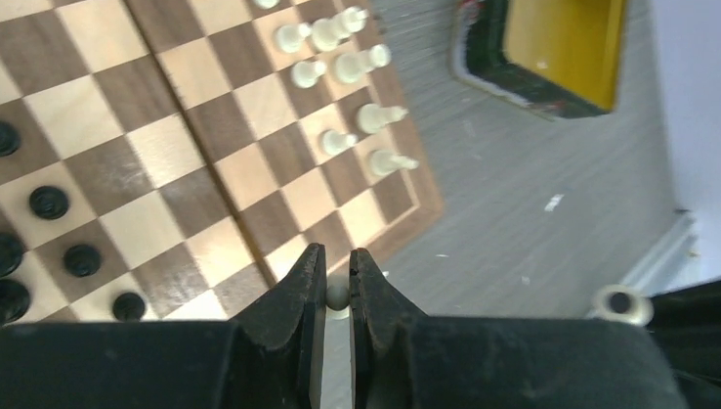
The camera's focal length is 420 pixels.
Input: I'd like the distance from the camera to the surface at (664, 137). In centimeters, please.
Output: around 60.3 cm
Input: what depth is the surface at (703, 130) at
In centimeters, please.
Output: around 59.3 cm
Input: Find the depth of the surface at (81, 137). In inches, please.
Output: around 7.5 in
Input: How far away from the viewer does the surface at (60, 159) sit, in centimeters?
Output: around 18.7 cm
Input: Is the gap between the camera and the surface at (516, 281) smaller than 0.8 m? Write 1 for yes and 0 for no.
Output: 1
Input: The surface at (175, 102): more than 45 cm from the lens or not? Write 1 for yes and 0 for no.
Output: 0
